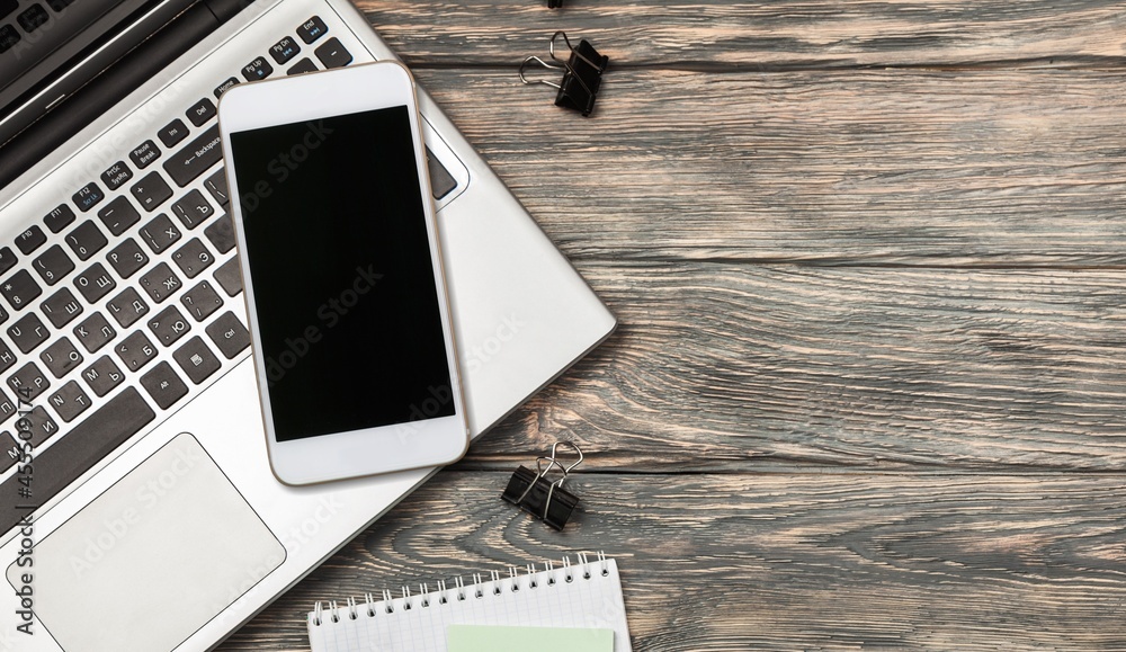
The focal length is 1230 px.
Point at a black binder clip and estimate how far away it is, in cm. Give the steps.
Location: (544, 490)
Opposite edges: (532, 515), (565, 441)
Size in pixels = √((565 - 532)² + (515 - 441)²) = 81 px
Real size ≈ 3.5 cm
Distance = focal length × real size / size in pixels = 1230 × 3.5 / 81 = 53.1 cm
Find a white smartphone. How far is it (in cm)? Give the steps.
Location: (343, 275)
Opposite edges: (313, 72), (371, 471)
Size in pixels = √((371 - 313)² + (471 - 72)²) = 403 px
Real size ≈ 17.0 cm
Distance = focal length × real size / size in pixels = 1230 × 17.0 / 403 = 51.9 cm
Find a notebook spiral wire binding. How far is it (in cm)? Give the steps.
Location: (455, 589)
Opposite edges: (313, 616), (606, 564)
Size in pixels = √((606 - 313)² + (616 - 564)²) = 298 px
Real size ≈ 13.1 cm
Distance = focal length × real size / size in pixels = 1230 × 13.1 / 298 = 54.1 cm
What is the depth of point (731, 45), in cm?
56.0
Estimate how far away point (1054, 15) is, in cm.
55.9
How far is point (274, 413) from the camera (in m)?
0.515
